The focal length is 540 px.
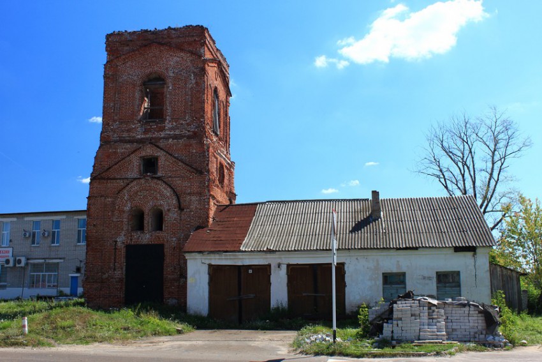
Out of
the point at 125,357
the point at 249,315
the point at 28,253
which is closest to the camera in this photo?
the point at 125,357

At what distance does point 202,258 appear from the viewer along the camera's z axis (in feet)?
64.0

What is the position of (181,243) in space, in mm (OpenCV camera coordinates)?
(-3473, 2422, 20875)

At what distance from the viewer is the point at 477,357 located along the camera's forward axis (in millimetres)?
11297

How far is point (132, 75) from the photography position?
75.0 ft

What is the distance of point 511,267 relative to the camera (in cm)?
2647

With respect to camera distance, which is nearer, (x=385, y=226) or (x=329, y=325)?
(x=329, y=325)

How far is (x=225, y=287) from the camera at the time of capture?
1938 cm

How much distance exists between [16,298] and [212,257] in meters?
22.3

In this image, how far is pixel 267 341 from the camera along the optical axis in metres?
14.5

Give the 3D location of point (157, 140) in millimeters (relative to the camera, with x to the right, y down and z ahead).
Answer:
(-4673, -1675, 22109)

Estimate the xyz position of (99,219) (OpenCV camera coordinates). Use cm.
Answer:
(-692, 154, 2167)

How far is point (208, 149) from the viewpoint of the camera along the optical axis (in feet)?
71.1

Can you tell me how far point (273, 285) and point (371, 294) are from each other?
340cm

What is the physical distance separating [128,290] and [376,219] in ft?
32.4

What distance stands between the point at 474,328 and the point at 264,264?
26.0 feet

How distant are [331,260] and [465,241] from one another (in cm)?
457

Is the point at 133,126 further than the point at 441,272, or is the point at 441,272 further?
the point at 133,126

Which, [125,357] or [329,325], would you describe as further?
[329,325]

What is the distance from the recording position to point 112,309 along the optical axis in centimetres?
1942

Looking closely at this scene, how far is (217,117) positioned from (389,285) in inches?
428

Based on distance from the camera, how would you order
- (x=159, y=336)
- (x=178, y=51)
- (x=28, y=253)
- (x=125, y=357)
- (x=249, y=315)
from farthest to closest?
1. (x=28, y=253)
2. (x=178, y=51)
3. (x=249, y=315)
4. (x=159, y=336)
5. (x=125, y=357)

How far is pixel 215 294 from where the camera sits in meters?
19.4
